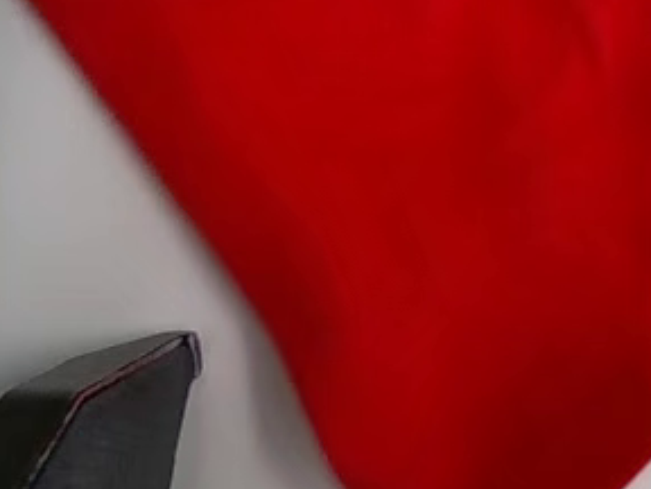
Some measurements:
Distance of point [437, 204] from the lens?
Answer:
It's 4.3 inches away.
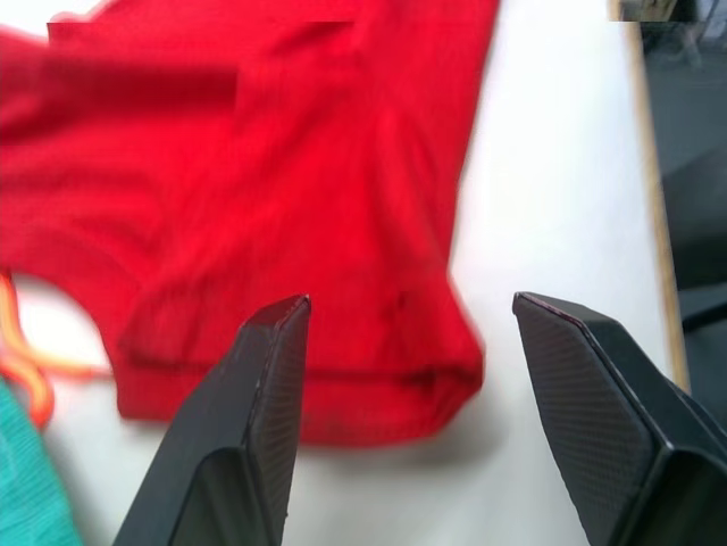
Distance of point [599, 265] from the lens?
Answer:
It's 5.4 inches away.
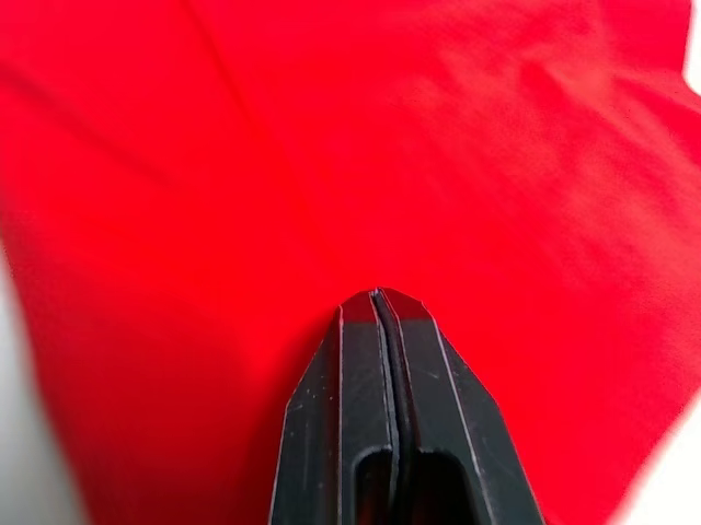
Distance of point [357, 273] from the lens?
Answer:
It's 4.0 inches away.
